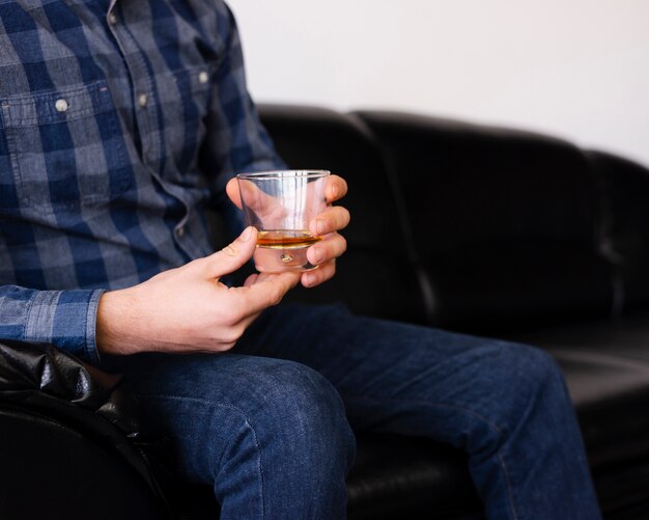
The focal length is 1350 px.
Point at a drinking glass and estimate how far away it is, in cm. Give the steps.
Pixel: (283, 215)
Edge pixels: (281, 271), (284, 170)
Size in the image = √((284 − 281)² + (271 − 170)²) = 101 px
Physical size ≈ 9.0 cm
Distance = focal length × physical size / size in the image = 1350 × 9.0 / 101 = 120.3 cm
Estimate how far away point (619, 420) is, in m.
1.56
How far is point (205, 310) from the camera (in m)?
1.14
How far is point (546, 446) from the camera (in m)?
1.32
